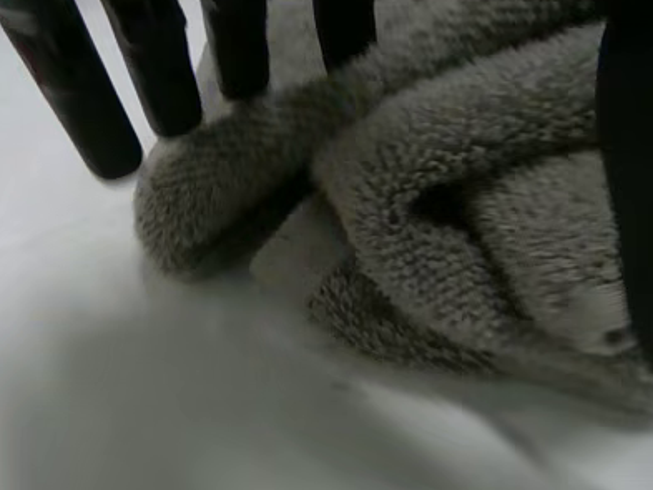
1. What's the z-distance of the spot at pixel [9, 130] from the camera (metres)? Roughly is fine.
About 0.33 m
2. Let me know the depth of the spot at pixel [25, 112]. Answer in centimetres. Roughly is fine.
About 36 cm
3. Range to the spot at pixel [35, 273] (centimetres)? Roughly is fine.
About 23 cm
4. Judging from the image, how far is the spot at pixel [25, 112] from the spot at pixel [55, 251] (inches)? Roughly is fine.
About 6 in
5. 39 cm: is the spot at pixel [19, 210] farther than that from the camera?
No
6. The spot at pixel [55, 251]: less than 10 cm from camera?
No
